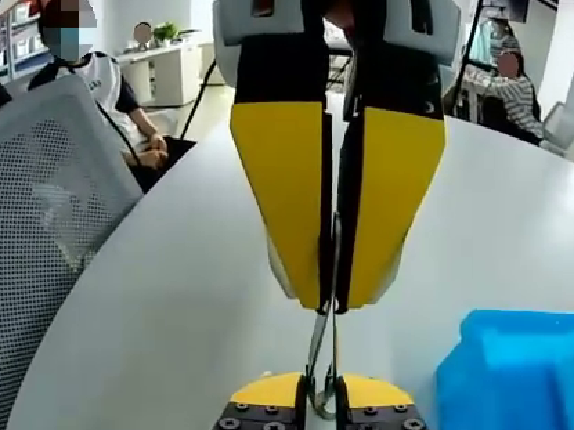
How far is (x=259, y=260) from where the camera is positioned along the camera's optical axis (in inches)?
8.41

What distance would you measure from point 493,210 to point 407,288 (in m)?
0.19

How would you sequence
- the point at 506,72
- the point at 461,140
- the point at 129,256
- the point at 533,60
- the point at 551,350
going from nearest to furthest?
the point at 551,350
the point at 129,256
the point at 461,140
the point at 506,72
the point at 533,60

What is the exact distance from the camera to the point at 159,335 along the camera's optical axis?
0.16m

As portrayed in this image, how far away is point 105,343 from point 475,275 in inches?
11.08

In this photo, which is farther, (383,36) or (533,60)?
(533,60)

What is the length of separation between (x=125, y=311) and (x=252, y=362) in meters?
0.10

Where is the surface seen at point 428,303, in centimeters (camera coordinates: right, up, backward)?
(9.9, -6.1, -18.2)

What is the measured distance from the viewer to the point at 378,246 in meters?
0.06

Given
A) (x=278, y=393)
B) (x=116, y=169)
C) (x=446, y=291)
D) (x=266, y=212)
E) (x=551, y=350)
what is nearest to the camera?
(x=266, y=212)

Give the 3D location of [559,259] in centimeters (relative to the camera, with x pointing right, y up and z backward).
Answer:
(30.0, -4.1, -21.7)

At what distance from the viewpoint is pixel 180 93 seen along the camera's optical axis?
301.8 cm

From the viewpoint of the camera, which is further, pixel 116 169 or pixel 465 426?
pixel 116 169

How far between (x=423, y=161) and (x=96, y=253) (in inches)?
11.10

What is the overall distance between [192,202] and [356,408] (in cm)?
23.9

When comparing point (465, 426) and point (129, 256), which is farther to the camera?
point (129, 256)

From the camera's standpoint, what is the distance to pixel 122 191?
26.6cm

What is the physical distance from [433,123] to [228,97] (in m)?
3.65

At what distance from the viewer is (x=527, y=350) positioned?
0.12 metres

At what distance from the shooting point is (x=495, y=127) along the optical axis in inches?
70.03

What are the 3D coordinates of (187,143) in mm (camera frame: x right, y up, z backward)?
(-319, 231, -877)

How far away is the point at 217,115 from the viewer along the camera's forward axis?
276.5 cm

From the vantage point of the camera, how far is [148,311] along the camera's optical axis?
173 millimetres
